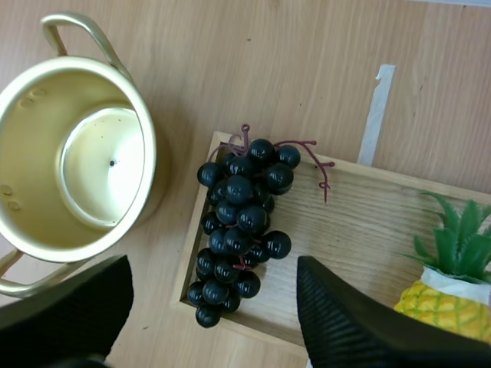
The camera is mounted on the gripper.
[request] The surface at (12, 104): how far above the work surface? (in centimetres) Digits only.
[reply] 7.1
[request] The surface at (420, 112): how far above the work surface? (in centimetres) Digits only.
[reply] 0.0
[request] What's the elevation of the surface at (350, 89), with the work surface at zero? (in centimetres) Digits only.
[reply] 0.0
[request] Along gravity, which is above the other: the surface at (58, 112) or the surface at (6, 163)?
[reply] surface at (6, 163)
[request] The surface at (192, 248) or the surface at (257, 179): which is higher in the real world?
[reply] surface at (257, 179)
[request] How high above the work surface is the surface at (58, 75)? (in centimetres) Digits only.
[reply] 6.8
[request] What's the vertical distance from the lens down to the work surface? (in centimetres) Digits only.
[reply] 27.2
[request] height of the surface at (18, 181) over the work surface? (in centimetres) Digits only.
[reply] 4.9
